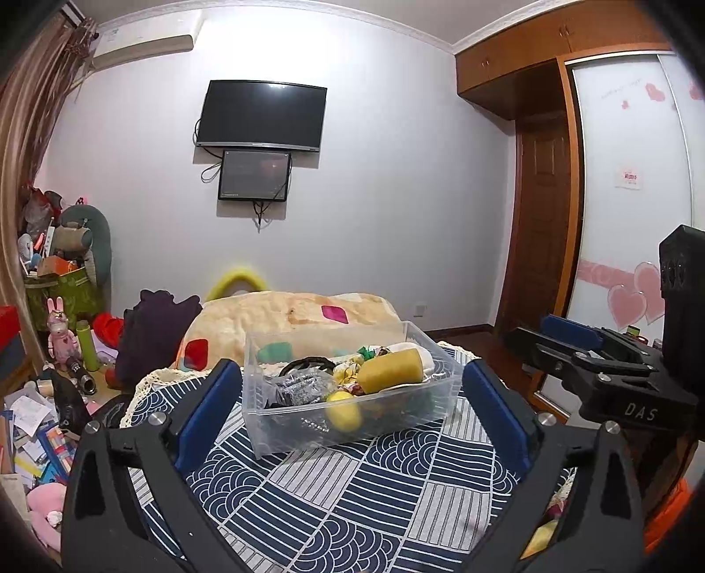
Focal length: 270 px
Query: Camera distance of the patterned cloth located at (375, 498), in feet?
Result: The depth is 0.7 ft.
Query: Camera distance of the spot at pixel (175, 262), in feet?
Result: The depth is 4.4 ft.
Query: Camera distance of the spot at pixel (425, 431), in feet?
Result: The depth is 0.9 ft.
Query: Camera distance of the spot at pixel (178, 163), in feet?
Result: The depth is 4.0 ft.
